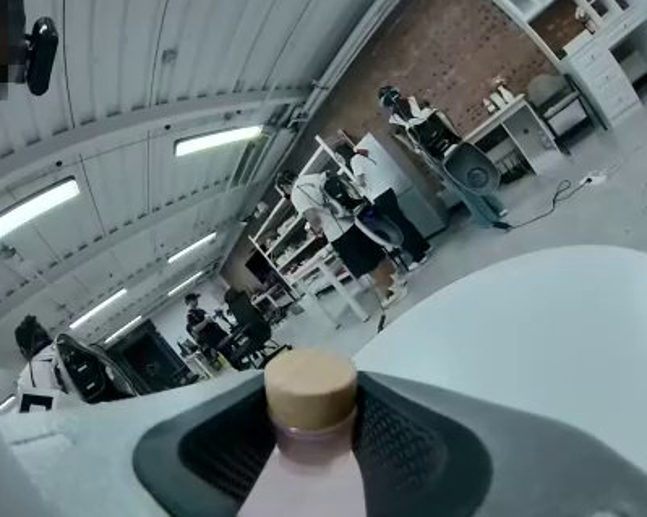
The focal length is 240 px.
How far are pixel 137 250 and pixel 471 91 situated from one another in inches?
224.11

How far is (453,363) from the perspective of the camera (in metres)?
0.29

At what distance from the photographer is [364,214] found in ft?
6.40

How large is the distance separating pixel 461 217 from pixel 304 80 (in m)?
2.96

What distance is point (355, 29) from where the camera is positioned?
2.27 m

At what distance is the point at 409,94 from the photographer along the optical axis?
8.947ft

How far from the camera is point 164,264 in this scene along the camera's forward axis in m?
4.54

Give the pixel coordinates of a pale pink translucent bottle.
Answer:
(295, 511)

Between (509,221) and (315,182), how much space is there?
169.8 cm

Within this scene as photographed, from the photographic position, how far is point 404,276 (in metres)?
2.58

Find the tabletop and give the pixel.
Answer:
(582, 329)

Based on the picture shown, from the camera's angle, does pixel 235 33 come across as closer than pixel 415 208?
Yes

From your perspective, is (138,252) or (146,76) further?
(138,252)

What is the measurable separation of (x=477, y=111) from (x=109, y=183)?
439.5cm

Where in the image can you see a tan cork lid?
(310,389)

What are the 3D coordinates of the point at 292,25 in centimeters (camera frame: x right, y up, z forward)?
(-32.5, 255.3, 205.2)

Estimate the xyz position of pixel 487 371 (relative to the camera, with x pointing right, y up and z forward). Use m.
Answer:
(0.189, -0.132, 0.242)

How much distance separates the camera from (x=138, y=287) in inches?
176.71

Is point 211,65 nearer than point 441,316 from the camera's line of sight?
No

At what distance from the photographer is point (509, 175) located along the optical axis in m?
2.50
